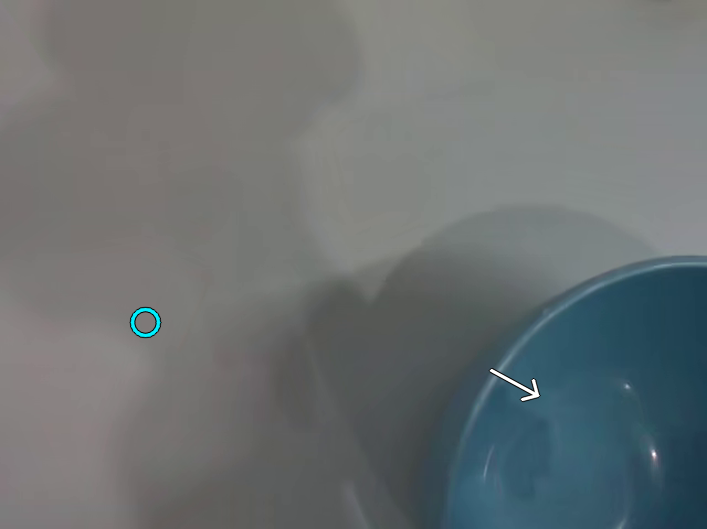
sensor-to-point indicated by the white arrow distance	222 mm
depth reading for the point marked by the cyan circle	216 mm
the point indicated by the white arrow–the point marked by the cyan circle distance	129 mm
